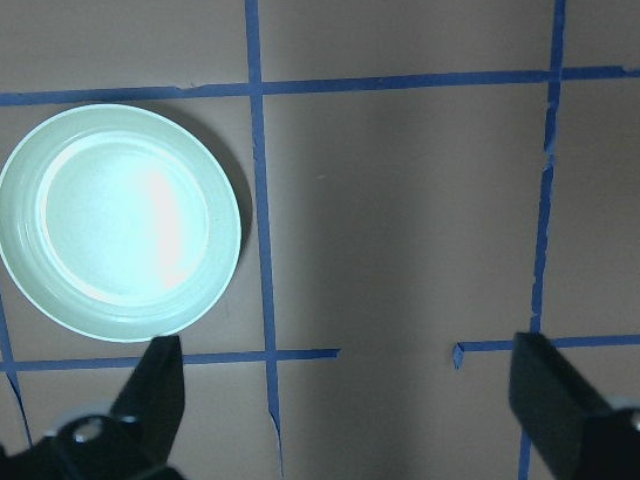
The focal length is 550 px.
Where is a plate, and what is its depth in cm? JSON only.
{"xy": [117, 227], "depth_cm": 46.4}
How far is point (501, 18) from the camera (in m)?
0.427
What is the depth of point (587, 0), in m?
0.425
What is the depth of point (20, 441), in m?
0.524
